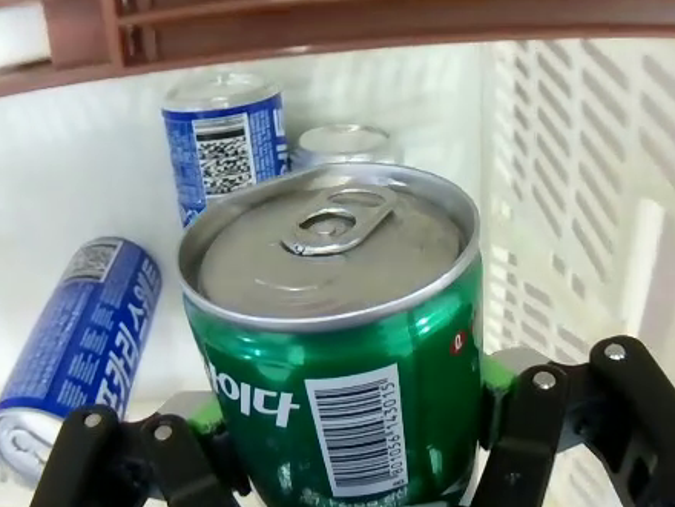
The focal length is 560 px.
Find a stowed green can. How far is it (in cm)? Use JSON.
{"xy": [333, 277], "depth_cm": 9.8}
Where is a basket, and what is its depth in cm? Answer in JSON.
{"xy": [626, 159], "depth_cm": 15.9}
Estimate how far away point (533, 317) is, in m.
0.25
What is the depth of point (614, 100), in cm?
16.2
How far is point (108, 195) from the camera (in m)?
0.27
